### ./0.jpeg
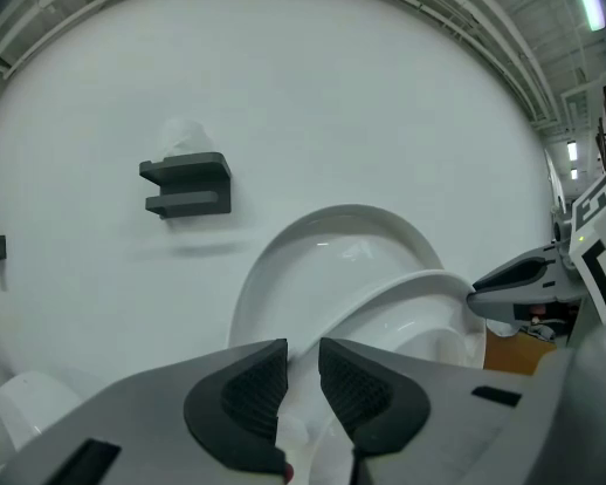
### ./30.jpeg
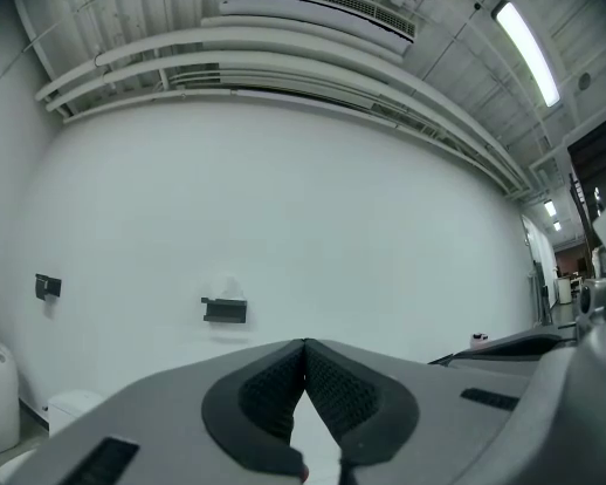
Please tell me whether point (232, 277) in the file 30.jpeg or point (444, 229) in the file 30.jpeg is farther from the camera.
point (444, 229) in the file 30.jpeg

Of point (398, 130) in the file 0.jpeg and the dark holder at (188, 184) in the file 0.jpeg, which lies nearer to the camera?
dark holder at (188, 184) in the file 0.jpeg

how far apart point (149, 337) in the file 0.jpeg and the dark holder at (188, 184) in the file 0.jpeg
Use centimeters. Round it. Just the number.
40

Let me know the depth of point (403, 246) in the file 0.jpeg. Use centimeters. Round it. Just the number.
26

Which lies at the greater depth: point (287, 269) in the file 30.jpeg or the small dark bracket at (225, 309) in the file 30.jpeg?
point (287, 269) in the file 30.jpeg

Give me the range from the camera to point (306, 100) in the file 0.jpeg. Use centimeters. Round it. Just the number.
42

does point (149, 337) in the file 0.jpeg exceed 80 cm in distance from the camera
no

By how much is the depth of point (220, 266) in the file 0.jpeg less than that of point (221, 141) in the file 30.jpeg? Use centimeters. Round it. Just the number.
61

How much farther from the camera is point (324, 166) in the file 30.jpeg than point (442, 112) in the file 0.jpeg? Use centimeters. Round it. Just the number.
54

